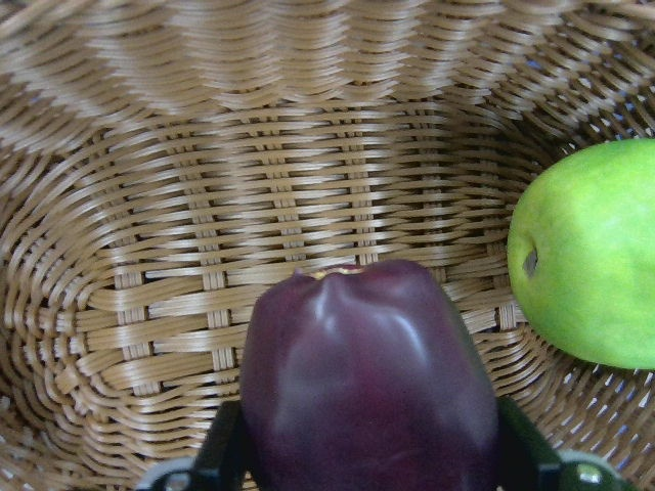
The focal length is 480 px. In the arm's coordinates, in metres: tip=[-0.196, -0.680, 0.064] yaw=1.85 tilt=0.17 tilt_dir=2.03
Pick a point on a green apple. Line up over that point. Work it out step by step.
Green apple: pixel (588, 256)
Where the gripper would land: (364, 416)
Gap right in the image ≈ 0.072 m
Gap up in the image ≈ 0.053 m
Image right, in the arm's axes = (cos(yaw), sin(yaw)) = (cos(1.85), sin(1.85)) = (-0.276, 0.961)
Image up, in the arm's axes = (-sin(yaw), cos(yaw)) = (-0.961, -0.276)
Move = gap right × image right + gap up × image up = 0.072 × (-0.276, 0.961) + 0.053 × (-0.961, -0.276) = (-0.071, 0.055) m
Target = tip + move = (-0.196, -0.680) + (-0.071, 0.055) = (-0.267, -0.625) m
Length of the move = √((-0.071)² + 0.055²) = 0.090 m
Lined up already (within 0.02 m)? 0.090 ≥ 0.02, so no
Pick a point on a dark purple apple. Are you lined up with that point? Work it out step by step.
Dark purple apple: pixel (367, 378)
Where the gripper would land: (364, 416)
Gap right in the image ≈ -0.004 m
Gap up in the image ≈ 0.022 m
Image right, in the arm's axes = (cos(yaw), sin(yaw)) = (cos(1.85), sin(1.85)) = (-0.276, 0.961)
Image up, in the arm's axes = (-sin(yaw), cos(yaw)) = (-0.961, -0.276)
Move = gap right × image right + gap up × image up = -0.004 × (-0.276, 0.961) + 0.022 × (-0.961, -0.276) = (-0.020, -0.010) m
Target = tip + move = (-0.196, -0.680) + (-0.020, -0.010) = (-0.216, -0.690) m
Length of the move = √((-0.020)² + (-0.010)²) = 0.022 m
Lined up (within 0.02 m)? 0.022 ≥ 0.02, so no
